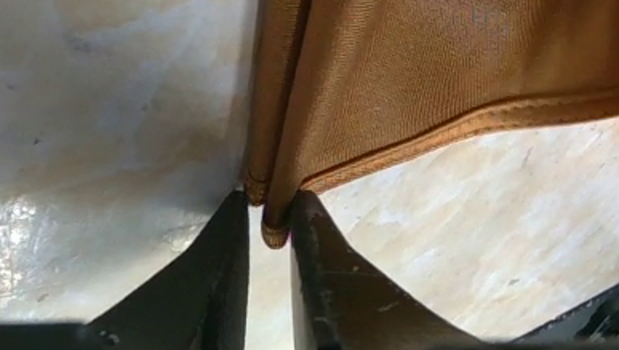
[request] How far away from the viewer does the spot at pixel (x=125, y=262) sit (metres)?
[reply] Its depth is about 0.141 metres.
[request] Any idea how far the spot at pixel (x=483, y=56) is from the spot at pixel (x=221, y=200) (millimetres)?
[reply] 72 millimetres or so.
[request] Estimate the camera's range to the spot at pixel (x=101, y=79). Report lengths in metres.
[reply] It's roughly 0.105 metres from the lens.
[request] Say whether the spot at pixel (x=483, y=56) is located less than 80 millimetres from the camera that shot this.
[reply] No.
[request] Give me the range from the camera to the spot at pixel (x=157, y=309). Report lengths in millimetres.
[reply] I'd say 85 millimetres.
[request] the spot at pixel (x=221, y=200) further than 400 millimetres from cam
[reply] No.
